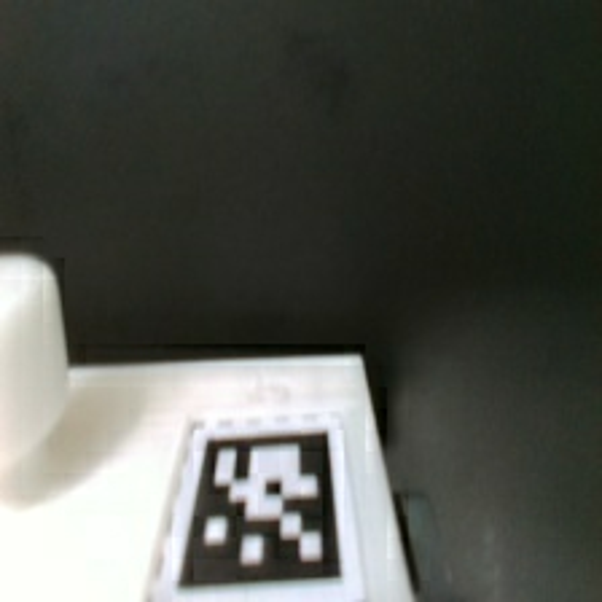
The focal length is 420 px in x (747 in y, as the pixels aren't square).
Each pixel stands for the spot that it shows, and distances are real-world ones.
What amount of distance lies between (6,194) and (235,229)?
0.172ft

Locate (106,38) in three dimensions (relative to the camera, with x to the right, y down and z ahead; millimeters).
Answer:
(-42, -31, 91)

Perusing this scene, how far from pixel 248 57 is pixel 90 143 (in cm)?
3.7

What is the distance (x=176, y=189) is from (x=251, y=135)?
0.061ft

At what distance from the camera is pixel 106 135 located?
95 mm

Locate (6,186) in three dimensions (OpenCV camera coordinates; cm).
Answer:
(-6.8, -1.4, 9.7)

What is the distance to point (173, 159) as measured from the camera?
0.311 feet

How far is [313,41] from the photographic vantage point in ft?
0.294

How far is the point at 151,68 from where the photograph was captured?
0.092 metres

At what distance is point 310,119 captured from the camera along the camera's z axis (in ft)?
0.303

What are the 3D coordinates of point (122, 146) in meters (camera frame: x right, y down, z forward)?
(-0.041, -0.019, 0.095)

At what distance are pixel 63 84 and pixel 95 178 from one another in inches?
0.50

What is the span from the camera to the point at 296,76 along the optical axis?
91mm

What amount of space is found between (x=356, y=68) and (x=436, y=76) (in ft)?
0.056

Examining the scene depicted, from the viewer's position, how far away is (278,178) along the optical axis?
0.095m

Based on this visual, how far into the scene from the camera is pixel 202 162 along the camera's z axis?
95mm

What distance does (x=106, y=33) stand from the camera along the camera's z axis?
91 millimetres
